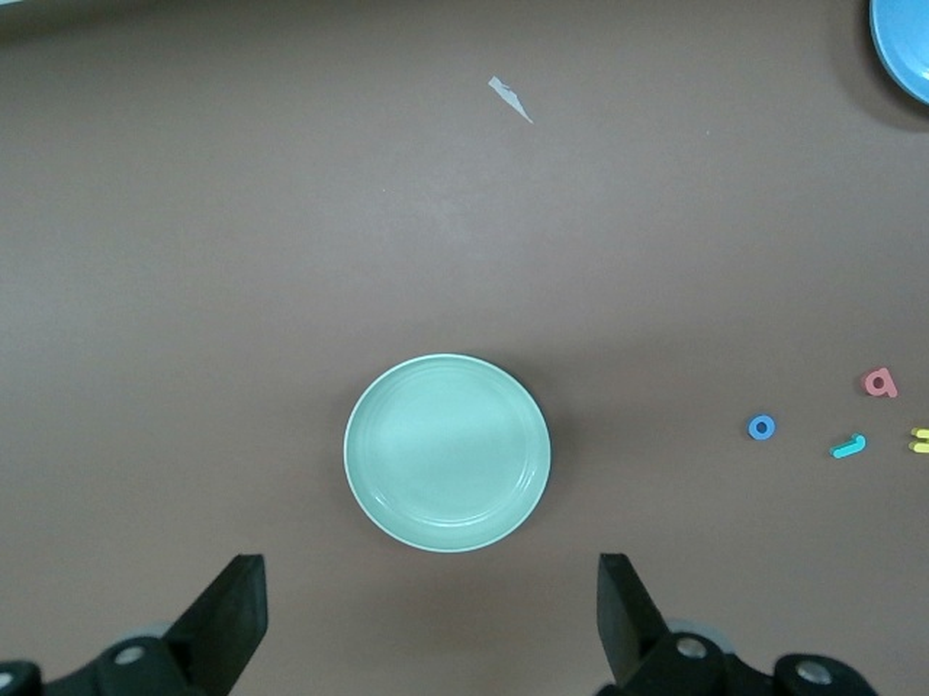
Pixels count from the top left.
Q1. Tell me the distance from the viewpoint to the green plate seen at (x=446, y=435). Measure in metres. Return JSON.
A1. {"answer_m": 0.555}

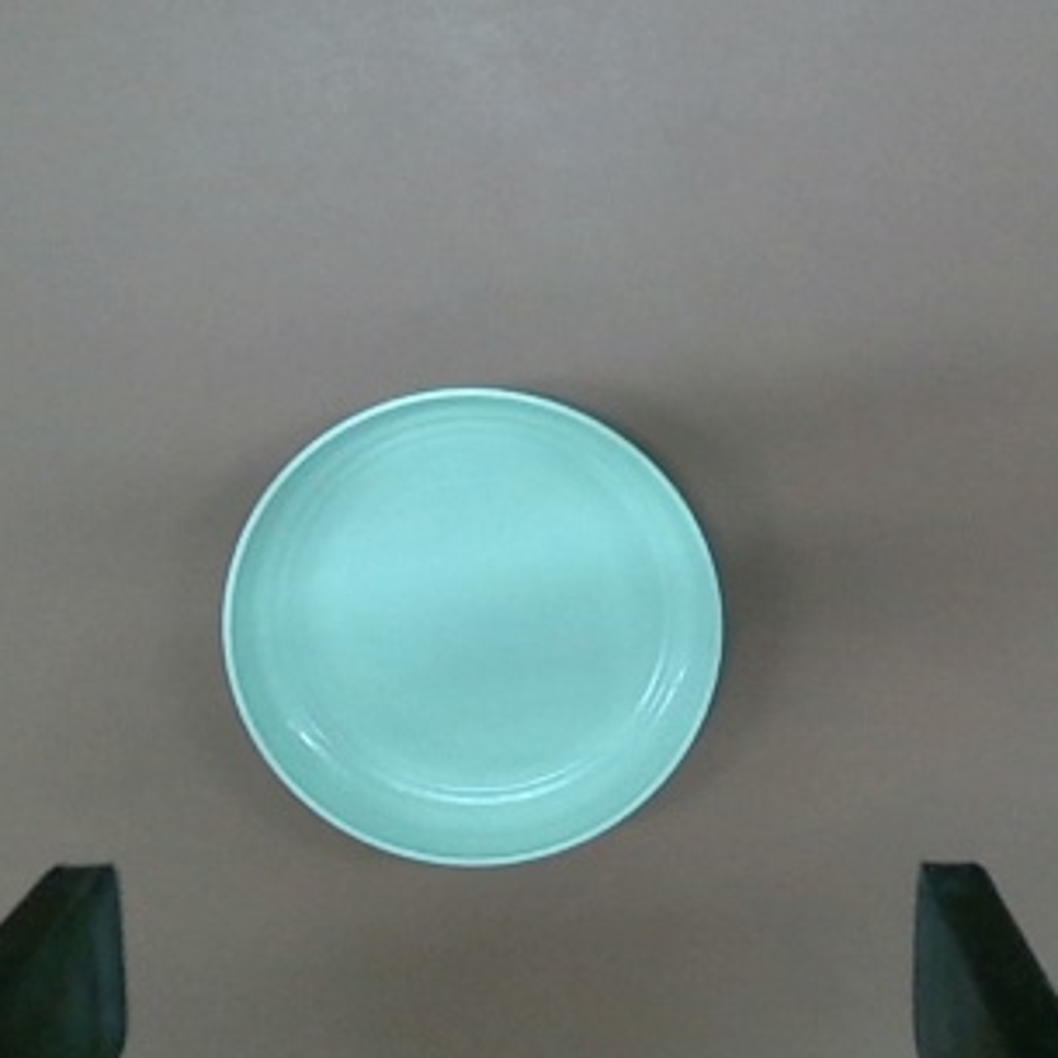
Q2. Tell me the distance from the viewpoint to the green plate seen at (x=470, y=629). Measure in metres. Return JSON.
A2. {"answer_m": 0.554}

